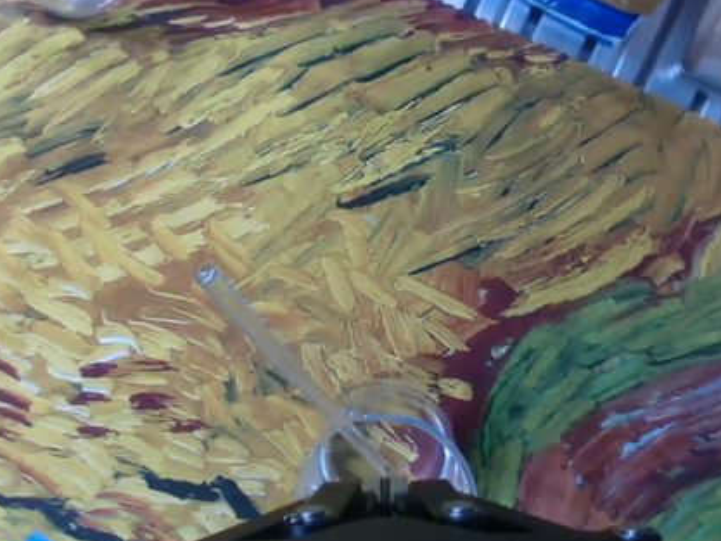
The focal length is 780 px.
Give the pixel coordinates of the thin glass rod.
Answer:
(284, 360)

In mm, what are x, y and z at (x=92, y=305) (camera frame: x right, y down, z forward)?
(-172, 22, 513)

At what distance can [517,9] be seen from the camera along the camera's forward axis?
1.622 ft

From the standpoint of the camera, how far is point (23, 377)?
517mm

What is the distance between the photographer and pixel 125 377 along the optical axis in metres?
0.52

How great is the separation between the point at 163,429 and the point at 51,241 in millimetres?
141

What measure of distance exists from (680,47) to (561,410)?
24.5 cm

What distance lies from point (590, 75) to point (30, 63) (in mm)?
353

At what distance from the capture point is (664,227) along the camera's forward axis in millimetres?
497

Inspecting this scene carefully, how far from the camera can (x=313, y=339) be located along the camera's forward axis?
20.04 inches

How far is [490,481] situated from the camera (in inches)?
20.08

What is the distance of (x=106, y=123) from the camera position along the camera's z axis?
0.51 meters

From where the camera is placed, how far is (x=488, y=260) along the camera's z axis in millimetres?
502

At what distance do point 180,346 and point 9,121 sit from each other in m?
0.18

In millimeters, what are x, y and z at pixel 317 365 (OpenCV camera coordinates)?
(-28, 62, 510)
